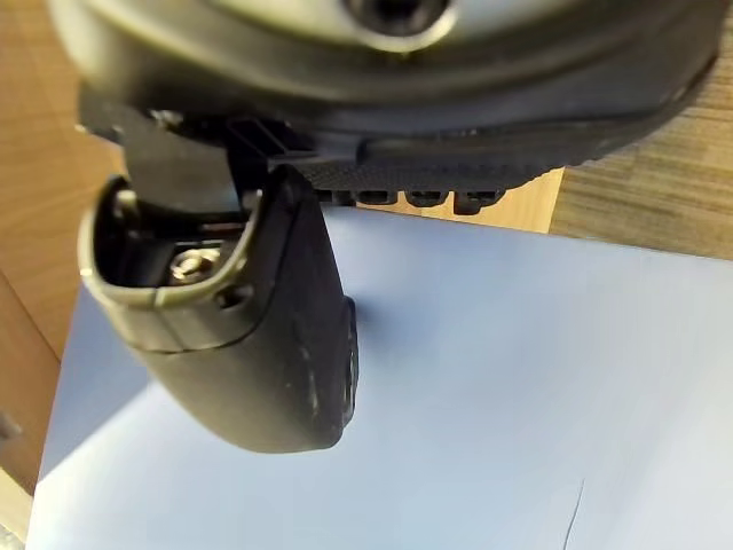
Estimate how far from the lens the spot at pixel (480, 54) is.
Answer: 0.045 m
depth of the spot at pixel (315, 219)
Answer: 0.069 m
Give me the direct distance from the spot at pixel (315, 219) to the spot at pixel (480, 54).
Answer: 0.039 m
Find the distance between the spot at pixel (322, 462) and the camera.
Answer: 0.143 m
